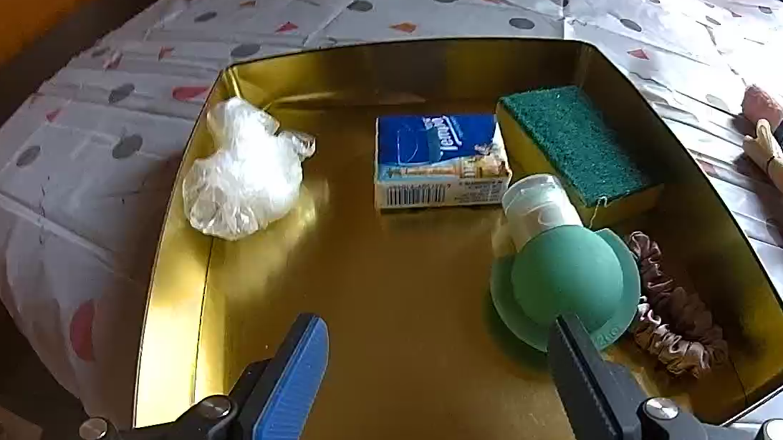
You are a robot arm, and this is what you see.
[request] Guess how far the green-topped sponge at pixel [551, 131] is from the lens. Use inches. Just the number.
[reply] 10.1
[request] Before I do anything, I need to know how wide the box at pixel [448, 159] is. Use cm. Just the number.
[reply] 7.2
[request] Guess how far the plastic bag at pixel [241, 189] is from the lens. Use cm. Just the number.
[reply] 21.2
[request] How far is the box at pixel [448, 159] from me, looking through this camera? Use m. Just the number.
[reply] 0.237
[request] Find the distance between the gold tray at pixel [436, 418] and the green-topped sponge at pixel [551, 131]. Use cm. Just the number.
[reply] 17.3
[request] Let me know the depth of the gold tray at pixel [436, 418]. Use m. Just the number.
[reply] 0.173
